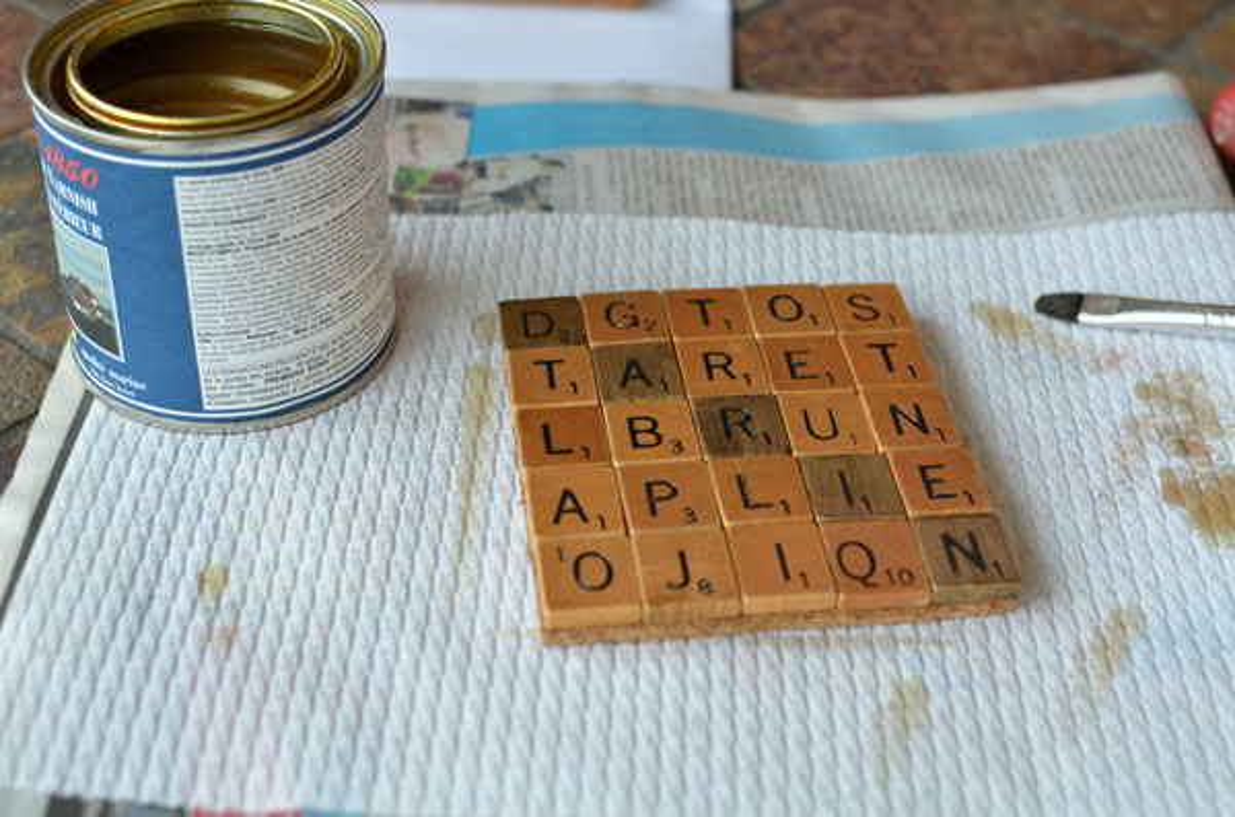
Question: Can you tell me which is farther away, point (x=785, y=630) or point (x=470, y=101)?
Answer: Point (x=470, y=101).

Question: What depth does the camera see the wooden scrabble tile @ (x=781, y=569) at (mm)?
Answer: 361 mm.

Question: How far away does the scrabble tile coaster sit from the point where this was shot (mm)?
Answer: 380 mm.

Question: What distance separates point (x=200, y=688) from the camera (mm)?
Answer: 348 mm.

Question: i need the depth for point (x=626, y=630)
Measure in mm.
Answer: 359 mm.

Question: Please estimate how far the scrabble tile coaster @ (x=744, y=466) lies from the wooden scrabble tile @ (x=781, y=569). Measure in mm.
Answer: 27 mm.

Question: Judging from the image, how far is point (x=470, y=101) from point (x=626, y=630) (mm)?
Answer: 196 mm.

